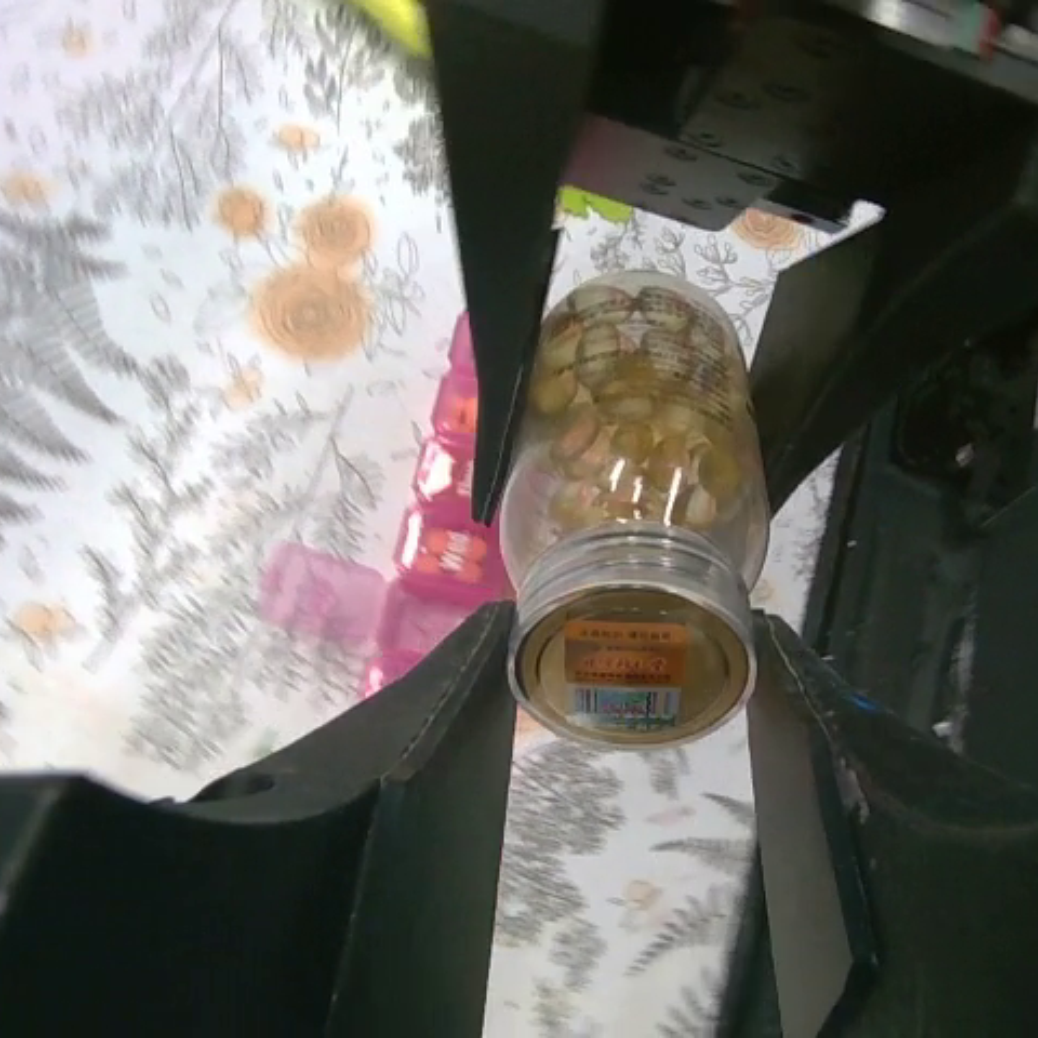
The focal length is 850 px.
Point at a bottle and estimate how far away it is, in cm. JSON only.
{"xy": [632, 502], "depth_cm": 14.1}
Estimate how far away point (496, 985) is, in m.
0.29
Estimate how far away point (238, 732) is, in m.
0.29
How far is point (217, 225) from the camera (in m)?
0.35
